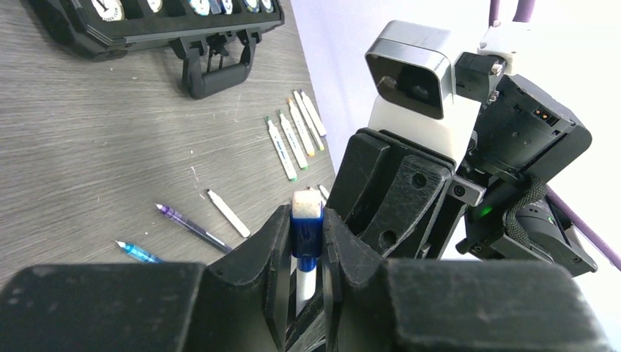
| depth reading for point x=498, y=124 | 0.203 m. |
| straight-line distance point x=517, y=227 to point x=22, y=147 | 0.354 m. |
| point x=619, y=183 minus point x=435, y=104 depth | 0.363 m. |
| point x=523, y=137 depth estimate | 0.199 m. |
